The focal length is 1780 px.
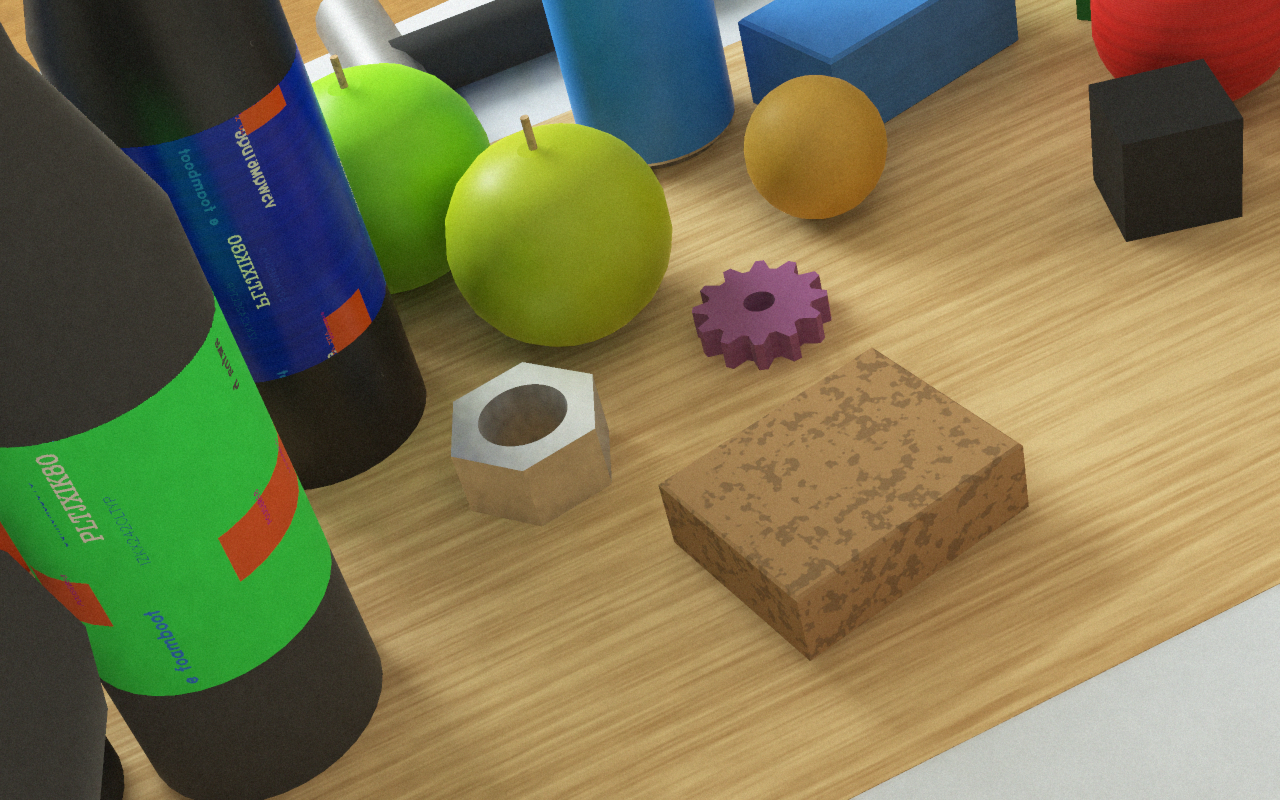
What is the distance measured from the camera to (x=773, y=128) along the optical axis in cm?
51.6

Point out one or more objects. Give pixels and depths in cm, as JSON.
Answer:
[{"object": "ball", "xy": [815, 147], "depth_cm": 51.1}, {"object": "nut", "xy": [540, 465], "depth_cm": 45.3}]

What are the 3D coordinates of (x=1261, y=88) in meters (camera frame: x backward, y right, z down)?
(-0.545, 0.191, -0.096)

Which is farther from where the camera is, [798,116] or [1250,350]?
[798,116]

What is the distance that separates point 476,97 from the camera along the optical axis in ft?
2.108

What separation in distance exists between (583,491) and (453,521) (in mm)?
36

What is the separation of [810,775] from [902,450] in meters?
0.084

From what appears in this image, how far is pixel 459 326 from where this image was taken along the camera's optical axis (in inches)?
21.20

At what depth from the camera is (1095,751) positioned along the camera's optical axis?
377 mm

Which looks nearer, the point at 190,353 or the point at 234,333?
the point at 190,353

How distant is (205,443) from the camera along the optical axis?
0.359m

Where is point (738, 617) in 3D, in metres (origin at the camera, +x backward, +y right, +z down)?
(-0.426, 0.024, 0.052)

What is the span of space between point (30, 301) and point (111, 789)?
14.5 cm

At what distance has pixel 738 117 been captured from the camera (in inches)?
23.41

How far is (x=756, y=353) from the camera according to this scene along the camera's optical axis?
49.0 cm

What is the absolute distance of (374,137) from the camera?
51.3cm

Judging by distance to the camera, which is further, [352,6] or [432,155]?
[352,6]

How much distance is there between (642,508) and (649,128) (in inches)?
6.12
